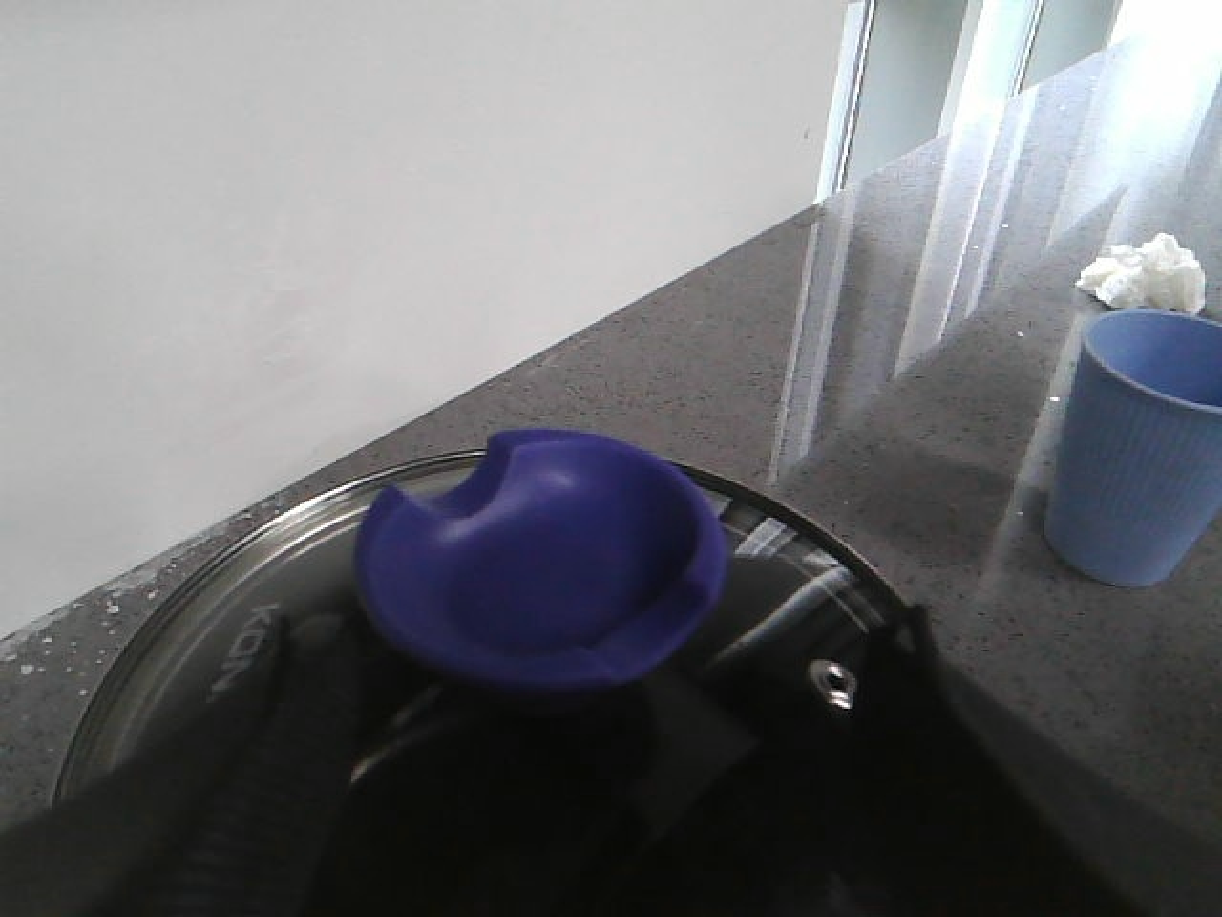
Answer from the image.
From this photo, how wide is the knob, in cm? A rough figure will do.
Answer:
6 cm, roughly.
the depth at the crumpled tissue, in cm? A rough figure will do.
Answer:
Maybe 62 cm.
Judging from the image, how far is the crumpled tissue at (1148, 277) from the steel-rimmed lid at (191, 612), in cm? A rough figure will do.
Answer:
I get 62 cm.
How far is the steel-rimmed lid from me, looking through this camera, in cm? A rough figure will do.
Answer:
22 cm.
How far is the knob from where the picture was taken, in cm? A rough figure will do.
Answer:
17 cm or so.
